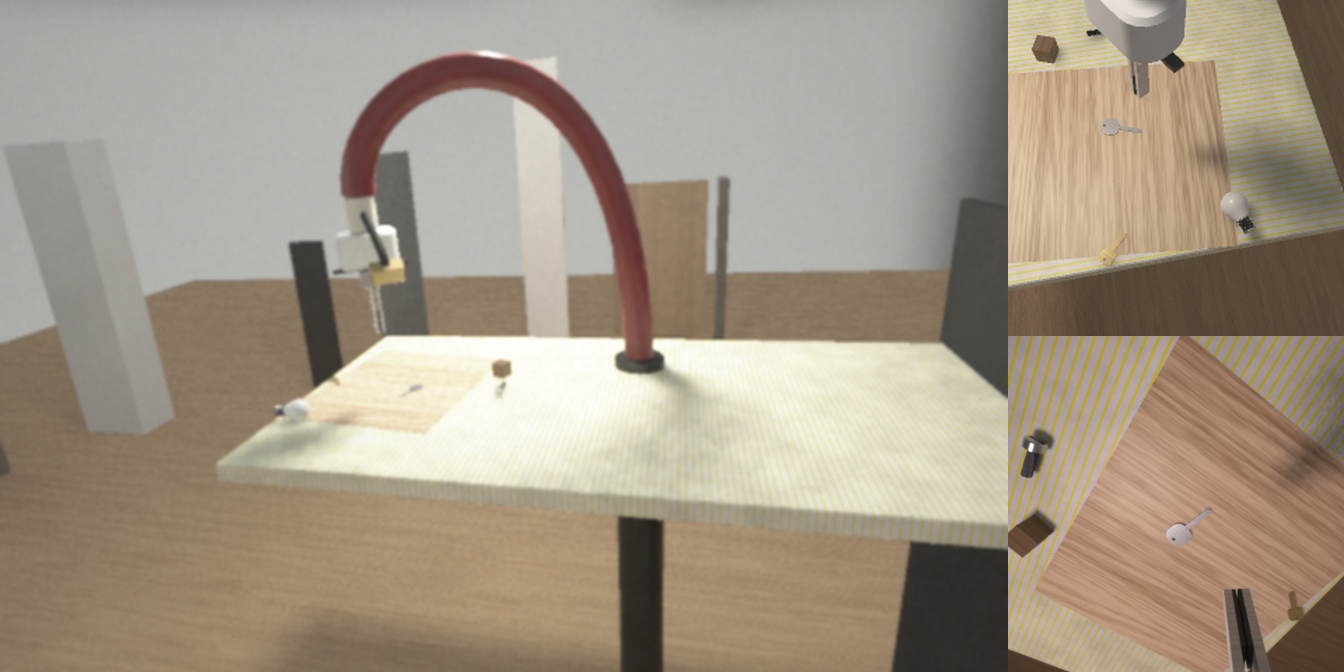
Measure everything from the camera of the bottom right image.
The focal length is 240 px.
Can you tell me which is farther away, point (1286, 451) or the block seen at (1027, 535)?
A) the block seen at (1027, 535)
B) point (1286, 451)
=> A)
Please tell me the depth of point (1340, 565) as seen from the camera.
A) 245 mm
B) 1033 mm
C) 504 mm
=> A)
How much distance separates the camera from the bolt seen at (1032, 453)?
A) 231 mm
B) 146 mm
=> A)
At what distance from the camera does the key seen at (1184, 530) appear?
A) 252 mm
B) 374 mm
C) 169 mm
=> A)
